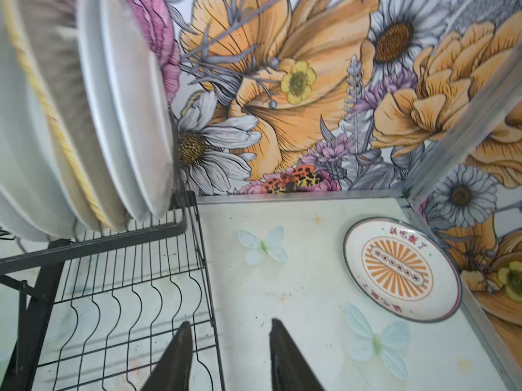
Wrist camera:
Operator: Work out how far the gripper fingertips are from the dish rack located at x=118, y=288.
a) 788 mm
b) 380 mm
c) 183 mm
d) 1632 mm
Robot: b) 380 mm
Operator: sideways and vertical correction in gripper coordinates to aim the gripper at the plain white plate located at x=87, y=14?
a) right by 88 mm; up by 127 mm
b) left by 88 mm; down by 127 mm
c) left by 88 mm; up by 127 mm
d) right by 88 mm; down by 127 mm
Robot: c) left by 88 mm; up by 127 mm
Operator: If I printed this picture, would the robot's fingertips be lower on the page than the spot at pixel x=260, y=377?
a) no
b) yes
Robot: a) no
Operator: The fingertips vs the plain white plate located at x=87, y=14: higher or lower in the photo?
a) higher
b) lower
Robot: b) lower
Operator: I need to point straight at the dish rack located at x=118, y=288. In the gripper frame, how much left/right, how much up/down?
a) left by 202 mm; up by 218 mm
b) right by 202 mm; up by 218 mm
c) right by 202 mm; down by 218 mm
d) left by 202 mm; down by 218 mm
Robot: d) left by 202 mm; down by 218 mm
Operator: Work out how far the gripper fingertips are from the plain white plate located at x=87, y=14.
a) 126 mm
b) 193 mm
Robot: b) 193 mm
